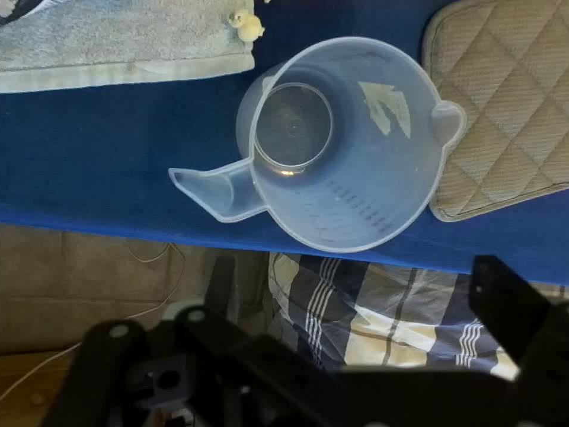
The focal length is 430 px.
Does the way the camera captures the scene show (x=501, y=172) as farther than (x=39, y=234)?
No

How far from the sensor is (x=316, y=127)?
38.7cm

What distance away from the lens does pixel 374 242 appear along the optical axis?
0.308m

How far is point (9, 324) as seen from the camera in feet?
4.445

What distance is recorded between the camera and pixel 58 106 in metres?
0.322

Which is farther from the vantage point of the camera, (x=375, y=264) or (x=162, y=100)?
(x=375, y=264)

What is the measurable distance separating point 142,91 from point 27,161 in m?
0.103

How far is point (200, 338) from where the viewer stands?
0.105 m

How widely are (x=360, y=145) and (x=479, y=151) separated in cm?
14.2

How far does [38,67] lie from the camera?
306mm

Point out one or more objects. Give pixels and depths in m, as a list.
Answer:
- tall translucent measuring cup (348, 149): 0.387 m

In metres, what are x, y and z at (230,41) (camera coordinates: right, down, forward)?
(-0.041, -0.133, 0.334)

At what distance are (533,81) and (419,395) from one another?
0.426 meters

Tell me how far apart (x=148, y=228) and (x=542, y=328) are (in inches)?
12.94

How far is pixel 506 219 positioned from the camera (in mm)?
480

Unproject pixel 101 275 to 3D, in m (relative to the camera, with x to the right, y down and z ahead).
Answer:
(-0.584, 0.197, 1.369)

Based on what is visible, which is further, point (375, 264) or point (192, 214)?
point (375, 264)

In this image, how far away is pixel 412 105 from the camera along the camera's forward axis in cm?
30.7
